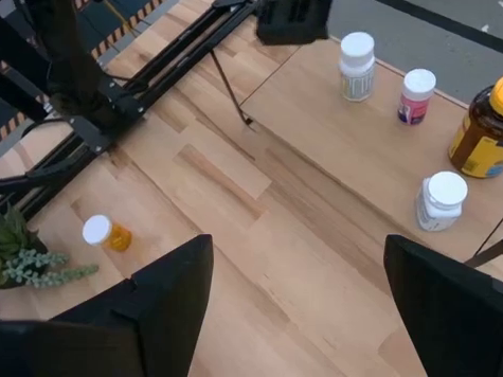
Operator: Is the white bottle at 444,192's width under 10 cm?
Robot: yes
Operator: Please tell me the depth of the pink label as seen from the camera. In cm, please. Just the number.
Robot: 46.2
